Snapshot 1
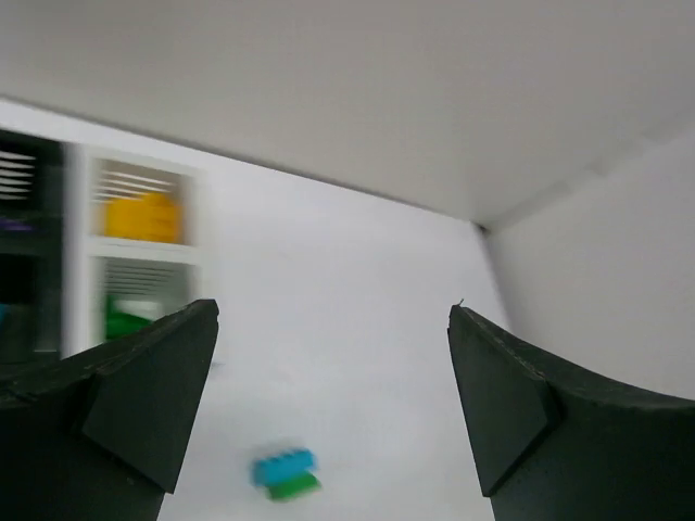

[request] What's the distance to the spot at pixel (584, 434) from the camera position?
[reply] Roughly 2.5 inches.
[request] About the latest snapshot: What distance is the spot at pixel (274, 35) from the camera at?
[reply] About 17.1 inches.
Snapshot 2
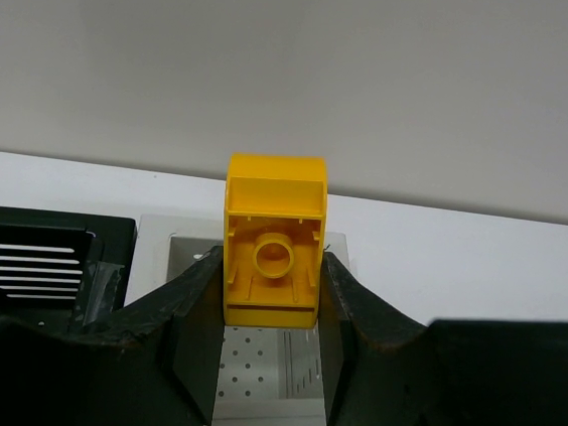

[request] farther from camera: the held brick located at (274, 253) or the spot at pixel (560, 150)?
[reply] The spot at pixel (560, 150) is deeper.
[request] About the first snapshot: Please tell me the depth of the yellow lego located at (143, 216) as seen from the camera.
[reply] Depth: 15.6 inches.
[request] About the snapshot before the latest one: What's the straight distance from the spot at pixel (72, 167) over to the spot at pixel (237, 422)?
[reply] Roughly 11.6 inches in a straight line.
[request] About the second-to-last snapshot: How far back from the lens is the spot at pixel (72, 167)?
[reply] It's 13.0 inches away.
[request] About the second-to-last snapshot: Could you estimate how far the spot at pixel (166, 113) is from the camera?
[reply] I'd estimate 20.0 inches.
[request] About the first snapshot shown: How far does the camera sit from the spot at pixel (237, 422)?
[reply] Its depth is about 18.1 inches.
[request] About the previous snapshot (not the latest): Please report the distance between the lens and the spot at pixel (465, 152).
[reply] The camera is 27.3 inches from the spot at pixel (465, 152).
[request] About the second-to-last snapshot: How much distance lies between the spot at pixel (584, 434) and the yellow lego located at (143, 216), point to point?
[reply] About 16.1 inches, straight-line.
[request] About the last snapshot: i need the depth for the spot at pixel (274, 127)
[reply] The spot at pixel (274, 127) sits about 13.0 inches away.
